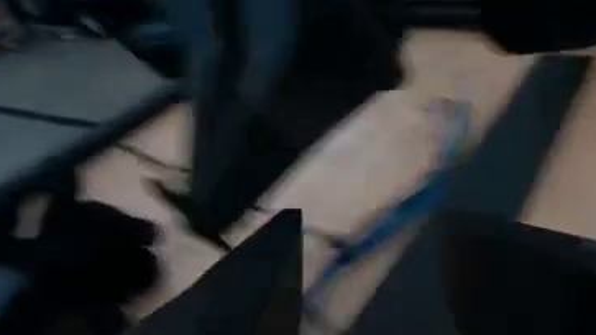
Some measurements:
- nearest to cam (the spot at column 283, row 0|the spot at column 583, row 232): the spot at column 283, row 0
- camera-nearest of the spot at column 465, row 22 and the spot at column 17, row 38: the spot at column 465, row 22
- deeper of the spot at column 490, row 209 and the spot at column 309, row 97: the spot at column 490, row 209
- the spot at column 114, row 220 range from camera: 300 millimetres
